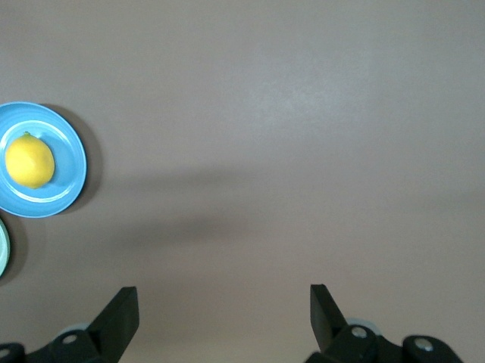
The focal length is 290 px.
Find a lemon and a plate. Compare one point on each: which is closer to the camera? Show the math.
Lemon: pixel (29, 160), depth ≈ 46.0 cm
Plate: pixel (73, 162), depth ≈ 50.9 cm
Depths: 46.0 < 50.9
Closer: lemon
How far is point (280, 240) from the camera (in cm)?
53.9
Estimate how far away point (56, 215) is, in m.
0.536
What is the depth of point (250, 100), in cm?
49.6
